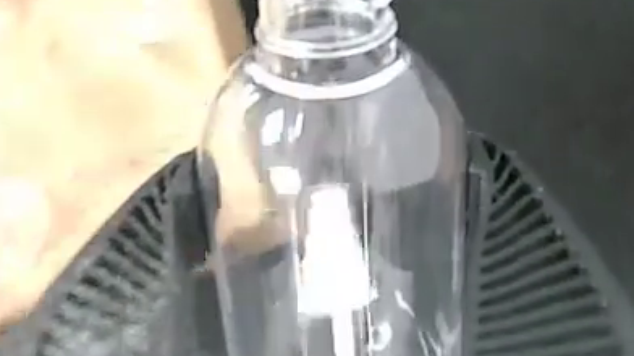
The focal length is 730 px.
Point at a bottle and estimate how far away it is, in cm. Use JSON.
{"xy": [332, 152], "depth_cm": 10.8}
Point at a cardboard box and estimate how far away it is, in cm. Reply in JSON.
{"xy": [91, 131], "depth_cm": 27.6}
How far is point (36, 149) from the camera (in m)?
0.278
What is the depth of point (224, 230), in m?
0.115
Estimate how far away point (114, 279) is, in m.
0.099
